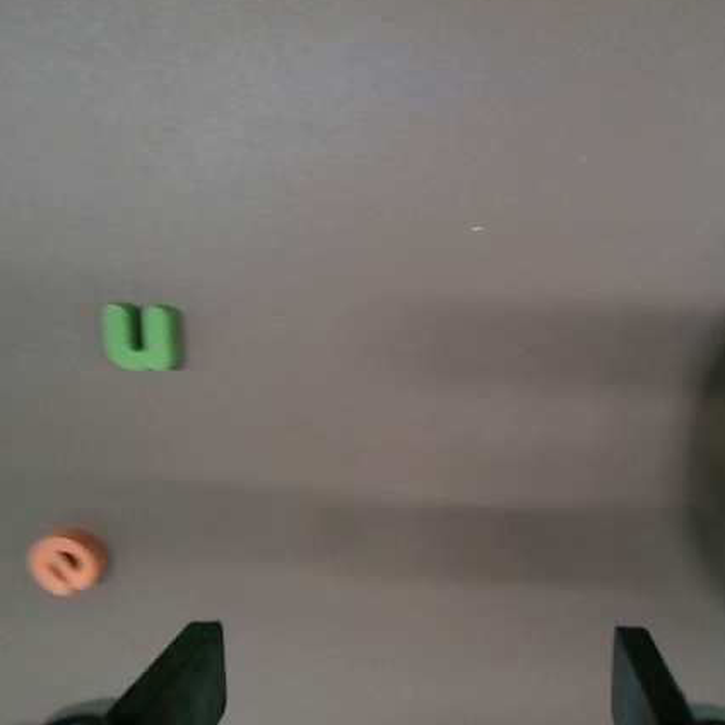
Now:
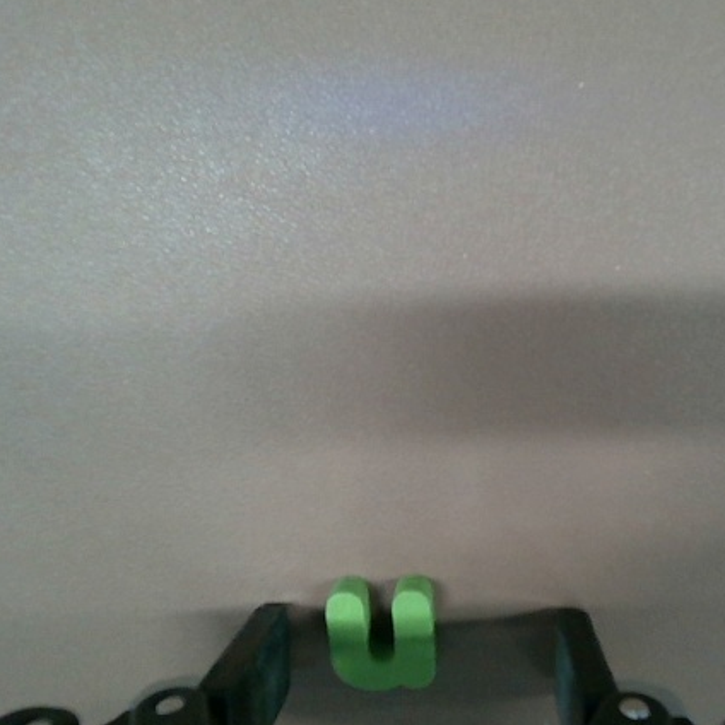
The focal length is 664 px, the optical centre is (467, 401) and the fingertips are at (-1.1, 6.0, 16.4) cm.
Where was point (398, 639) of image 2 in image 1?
[148, 339]
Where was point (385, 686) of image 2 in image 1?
[140, 368]
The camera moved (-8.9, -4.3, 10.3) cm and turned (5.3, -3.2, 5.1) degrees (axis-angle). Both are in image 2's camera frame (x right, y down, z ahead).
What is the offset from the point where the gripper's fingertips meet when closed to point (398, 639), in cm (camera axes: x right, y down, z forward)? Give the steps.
Match in image 1: (148, 339)
Lens distortion: small
Without the rotation = (148, 339) rotated by (-5.3, 3.2, -5.1) degrees = (192, 427)
Shift in y = 427 - 639 = -212 px
Pixels from centre = 427 - 401 = 26 px
Depth = (focal length * move down - pixels from centre * move ahead) / shift = (664 * (-4.3) - 26 * 10.3) / (-212) = (-2855.2 - 267.8) / (-212) = -3123 / (-212) = 14.7 cm
Right of the camera = (x - centre x) * depth / focal length = (398 - 467) * 14.7 / 664 = -1.5 cm
Down from the camera = (y - centre y) * depth / focal length = (639 - 401) * 14.7 / 664 = 5.3 cm
Offset = (right, down, depth) - fingertips = (-1.5, 5.3, 14.7) - (-1.1, 6.0, 16.4) = (-0.4, -0.7, -1.7) cm
Would closing now pinch that exact spot? yes
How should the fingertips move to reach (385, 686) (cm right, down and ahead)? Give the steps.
Match in image 1: (140, 368)
Lens distortion: small
Without the rotation = (140, 368) rotated by (-5.3, 3.2, -5.1) degrees = (185, 456)
Shift in y = 456 - 686 = -230 px
Pixels from centre = 456 - 401 = 55 px
Depth = (focal length * move down - pixels from centre * move ahead) / shift = (664 * (-4.3) - 55 * 10.3) / (-230) = (-2855.2 - 566.5) / (-230) = -3421.7 / (-230) = 14.9 cm
Right of the camera = (x - centre x) * depth / focal length = (385 - 467) * 14.9 / 664 = -1.8 cm
Down from the camera = (y - centre y) * depth / focal length = (686 - 401) * 14.9 / 664 = 6.4 cm
Offset = (right, down, depth) - fingertips = (-1.8, 6.4, 14.9) - (-1.1, 6.0, 16.4) = (-0.7, 0.4, -1.5) cm
Would closing now pinch that exact spot? yes
